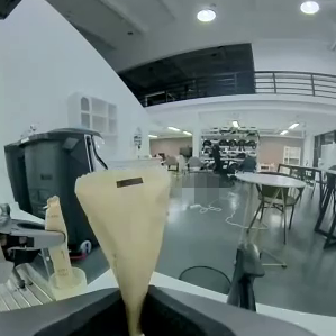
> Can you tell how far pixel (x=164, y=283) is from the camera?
About 393mm.
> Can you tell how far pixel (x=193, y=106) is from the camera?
About 6217mm.
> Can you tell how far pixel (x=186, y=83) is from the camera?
About 6869mm.
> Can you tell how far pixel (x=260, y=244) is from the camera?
About 1494mm.
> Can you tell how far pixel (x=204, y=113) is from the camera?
About 6218mm.
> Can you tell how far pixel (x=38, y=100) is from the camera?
About 1989mm.
